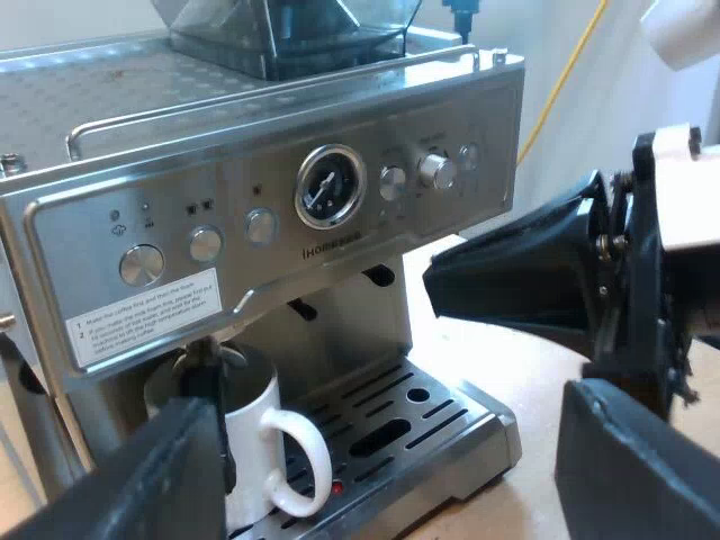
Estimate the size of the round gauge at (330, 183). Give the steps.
Actual span ~ 4.3 cm
Endpoints: (330, 145), (330, 227)
Span in pixels = 227 - 145 = 82 px
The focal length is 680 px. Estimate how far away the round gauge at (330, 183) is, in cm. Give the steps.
Distance from the camera = focal length * actual span / span in pixels = 680 * 4.3 / 82 = 35.7 cm
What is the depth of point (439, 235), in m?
0.418
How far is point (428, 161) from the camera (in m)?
0.383
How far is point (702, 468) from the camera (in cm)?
8.5
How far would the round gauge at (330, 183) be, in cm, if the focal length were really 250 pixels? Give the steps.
Distance from the camera = focal length * actual span / span in pixels = 250 * 4.3 / 82 = 13.1 cm
